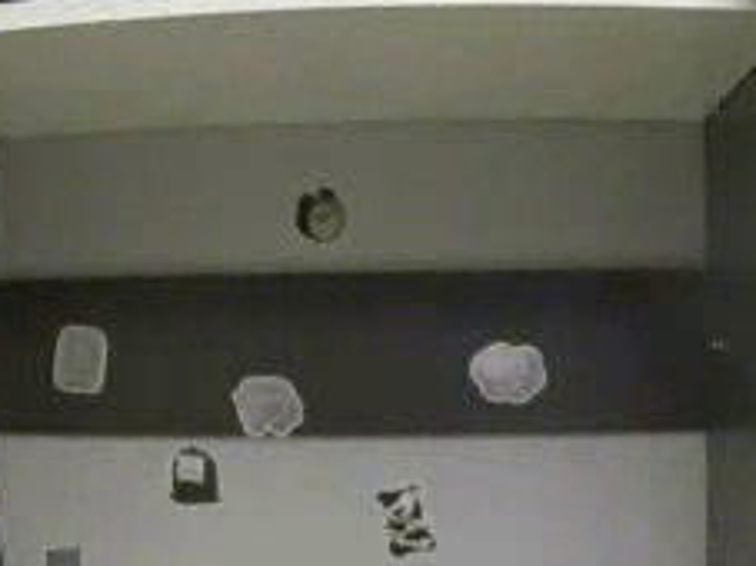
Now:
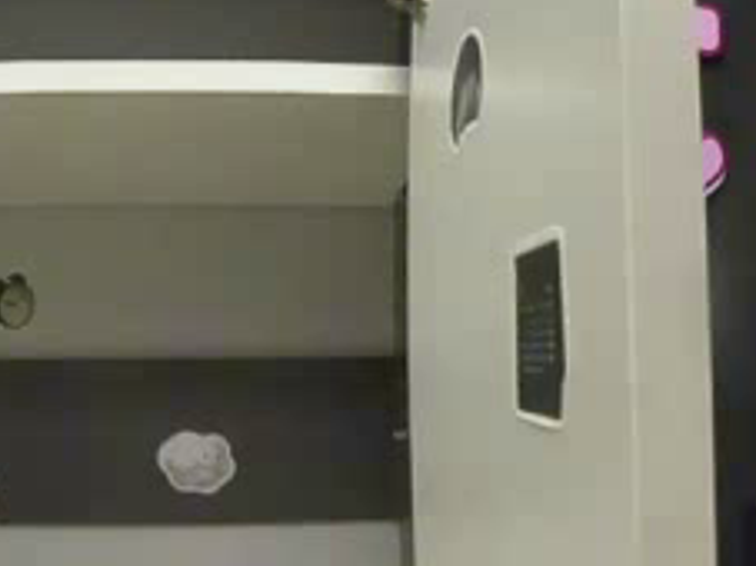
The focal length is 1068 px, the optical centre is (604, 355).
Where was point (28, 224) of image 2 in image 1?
[333, 142]
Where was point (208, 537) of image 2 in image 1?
[513, 448]
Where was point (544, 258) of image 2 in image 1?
out of view
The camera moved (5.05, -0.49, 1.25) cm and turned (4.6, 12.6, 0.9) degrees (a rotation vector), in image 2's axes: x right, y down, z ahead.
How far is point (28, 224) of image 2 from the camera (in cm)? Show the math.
Same point in image 1: (333, 142)
Lens distortion: too large to triangulate
Depth ≈ 60.6 cm
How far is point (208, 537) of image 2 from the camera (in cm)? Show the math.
Same point in image 1: (513, 448)
Lens distortion: too large to triangulate
Depth ≈ 63.2 cm
